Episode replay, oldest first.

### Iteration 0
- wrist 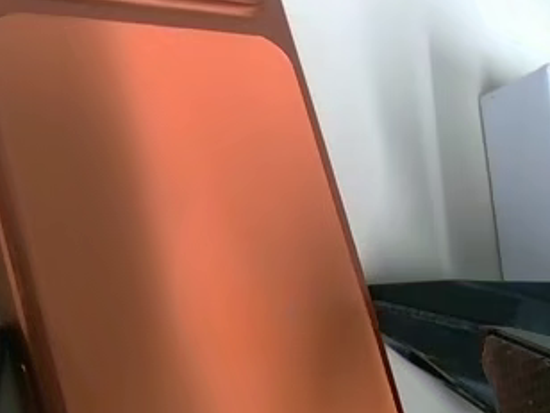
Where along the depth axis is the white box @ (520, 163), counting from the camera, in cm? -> About 19.4 centimetres
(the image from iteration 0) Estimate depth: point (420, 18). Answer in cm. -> About 20.0 centimetres
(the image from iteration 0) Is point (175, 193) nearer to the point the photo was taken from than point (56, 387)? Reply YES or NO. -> NO

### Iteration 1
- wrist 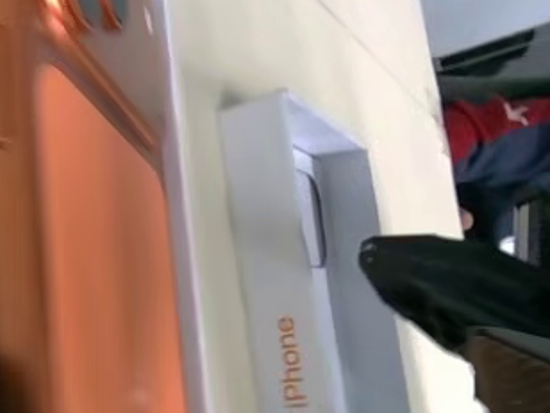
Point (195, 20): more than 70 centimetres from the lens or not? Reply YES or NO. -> NO
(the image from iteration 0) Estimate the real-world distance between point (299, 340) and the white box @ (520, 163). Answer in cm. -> About 10.6 centimetres
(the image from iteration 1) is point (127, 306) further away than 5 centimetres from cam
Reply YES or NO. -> YES
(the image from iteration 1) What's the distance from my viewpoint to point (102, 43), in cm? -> About 12.8 centimetres
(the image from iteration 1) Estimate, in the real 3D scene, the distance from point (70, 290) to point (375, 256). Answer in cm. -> About 13.4 centimetres
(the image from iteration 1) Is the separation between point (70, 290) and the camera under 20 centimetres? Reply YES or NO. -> YES
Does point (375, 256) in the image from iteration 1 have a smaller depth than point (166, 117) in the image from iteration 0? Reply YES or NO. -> NO
